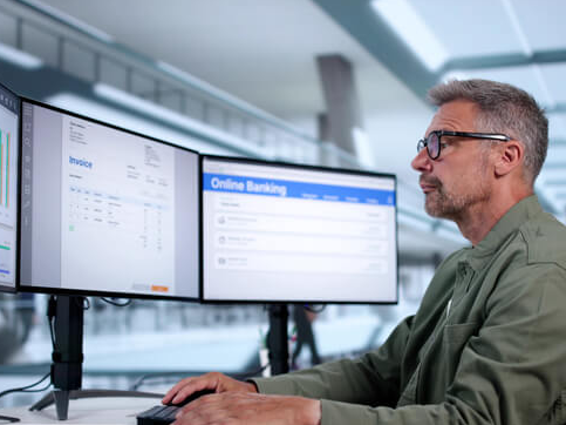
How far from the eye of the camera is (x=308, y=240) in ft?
7.01

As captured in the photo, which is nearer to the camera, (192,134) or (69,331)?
(69,331)

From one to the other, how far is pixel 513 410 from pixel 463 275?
1.30 feet

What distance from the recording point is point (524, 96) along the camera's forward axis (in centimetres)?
153

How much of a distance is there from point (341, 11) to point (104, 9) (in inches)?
87.0

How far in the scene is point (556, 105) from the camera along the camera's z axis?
9.19m

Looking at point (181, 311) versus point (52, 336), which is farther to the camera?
point (181, 311)

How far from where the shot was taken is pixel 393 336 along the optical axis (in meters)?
1.69

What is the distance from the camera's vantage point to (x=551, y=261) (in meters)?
1.23

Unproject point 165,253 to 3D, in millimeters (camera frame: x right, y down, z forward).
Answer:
(-281, 97, 1791)

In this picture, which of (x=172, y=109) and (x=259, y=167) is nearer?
(x=259, y=167)

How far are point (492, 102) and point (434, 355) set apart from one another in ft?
1.70

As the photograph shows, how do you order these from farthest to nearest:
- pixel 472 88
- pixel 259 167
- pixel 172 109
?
pixel 172 109 > pixel 259 167 > pixel 472 88

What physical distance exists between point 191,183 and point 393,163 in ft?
39.0

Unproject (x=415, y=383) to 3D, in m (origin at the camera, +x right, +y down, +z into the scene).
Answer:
(0.25, 0.32, 1.43)

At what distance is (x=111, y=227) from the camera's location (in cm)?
163

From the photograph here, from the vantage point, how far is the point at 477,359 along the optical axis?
3.78 feet

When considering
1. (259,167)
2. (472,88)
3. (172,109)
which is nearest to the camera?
(472,88)

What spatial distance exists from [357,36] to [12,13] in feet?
10.2

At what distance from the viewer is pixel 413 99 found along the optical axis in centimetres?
958

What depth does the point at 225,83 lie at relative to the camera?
899cm

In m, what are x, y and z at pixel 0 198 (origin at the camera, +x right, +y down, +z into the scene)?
(-0.51, -0.02, 1.35)

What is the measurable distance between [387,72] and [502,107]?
24.1 feet
